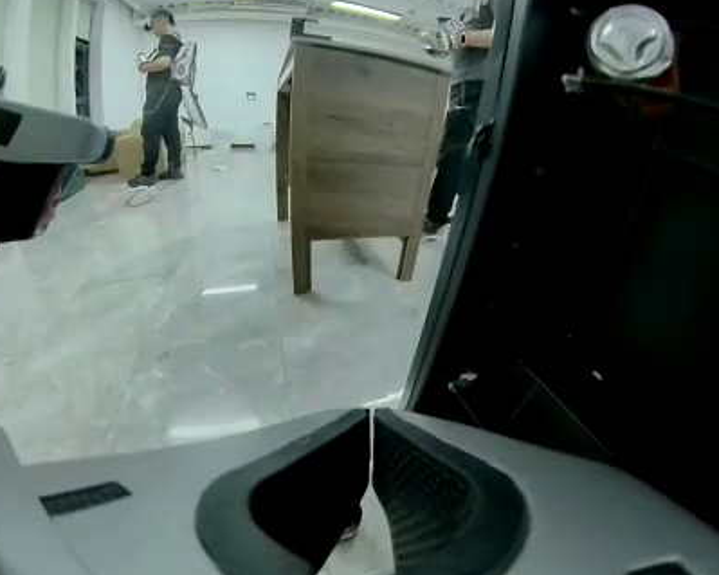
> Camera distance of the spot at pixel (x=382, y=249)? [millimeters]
1318 mm
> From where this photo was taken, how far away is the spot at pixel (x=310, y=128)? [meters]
0.663 m
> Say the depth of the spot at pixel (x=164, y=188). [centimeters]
213.2 cm
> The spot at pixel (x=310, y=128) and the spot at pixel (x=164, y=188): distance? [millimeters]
2265 mm
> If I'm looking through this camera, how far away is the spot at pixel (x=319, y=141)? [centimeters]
69.0 cm
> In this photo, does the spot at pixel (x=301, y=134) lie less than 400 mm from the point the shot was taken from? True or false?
False
